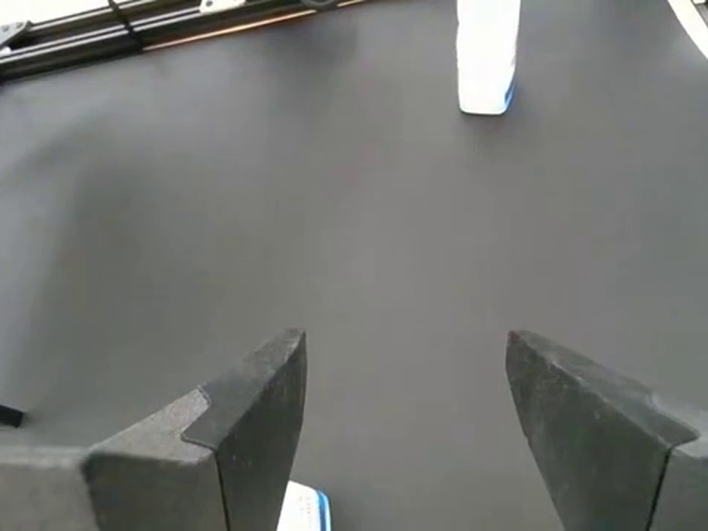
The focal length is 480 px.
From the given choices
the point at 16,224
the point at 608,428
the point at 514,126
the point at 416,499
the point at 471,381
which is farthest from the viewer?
the point at 16,224

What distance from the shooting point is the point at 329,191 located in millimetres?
368

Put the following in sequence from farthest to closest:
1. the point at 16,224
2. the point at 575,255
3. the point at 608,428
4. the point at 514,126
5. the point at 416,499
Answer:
the point at 16,224
the point at 514,126
the point at 575,255
the point at 416,499
the point at 608,428

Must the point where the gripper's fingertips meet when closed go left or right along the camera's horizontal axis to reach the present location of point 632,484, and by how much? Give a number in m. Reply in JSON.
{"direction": "right", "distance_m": 0.026}

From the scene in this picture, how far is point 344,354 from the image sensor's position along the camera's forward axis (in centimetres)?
29.8

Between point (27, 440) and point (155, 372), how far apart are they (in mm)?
95

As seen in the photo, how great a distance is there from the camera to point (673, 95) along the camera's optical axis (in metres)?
0.34

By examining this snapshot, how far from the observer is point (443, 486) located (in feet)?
0.81

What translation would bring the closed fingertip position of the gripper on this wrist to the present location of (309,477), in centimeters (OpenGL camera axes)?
(-3.7, -9.8, -15.6)

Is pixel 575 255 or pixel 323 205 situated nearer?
pixel 575 255

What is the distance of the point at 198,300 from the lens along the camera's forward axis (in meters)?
0.34

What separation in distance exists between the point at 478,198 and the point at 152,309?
247 millimetres

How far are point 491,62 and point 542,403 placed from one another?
30.0 cm

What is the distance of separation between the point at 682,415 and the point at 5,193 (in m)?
0.55

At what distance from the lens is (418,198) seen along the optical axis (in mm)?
346

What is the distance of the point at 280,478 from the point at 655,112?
14.62 inches

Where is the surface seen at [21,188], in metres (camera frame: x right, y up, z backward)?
(-0.316, 0.074, -0.455)

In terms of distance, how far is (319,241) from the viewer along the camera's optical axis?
347 millimetres

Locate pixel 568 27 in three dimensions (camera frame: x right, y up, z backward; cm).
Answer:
(18.1, 20.1, -40.0)

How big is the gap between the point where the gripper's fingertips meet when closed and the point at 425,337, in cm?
18.7

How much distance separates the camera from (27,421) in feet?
1.06

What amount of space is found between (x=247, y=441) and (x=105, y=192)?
0.42 m

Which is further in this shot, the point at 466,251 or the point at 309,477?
the point at 466,251

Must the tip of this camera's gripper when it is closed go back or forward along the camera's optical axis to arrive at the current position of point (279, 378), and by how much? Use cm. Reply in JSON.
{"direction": "back", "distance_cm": 2.6}

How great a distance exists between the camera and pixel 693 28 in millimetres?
368

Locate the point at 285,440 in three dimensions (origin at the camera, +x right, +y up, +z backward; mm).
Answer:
(-13, -32, -88)

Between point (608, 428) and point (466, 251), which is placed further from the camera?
point (466, 251)
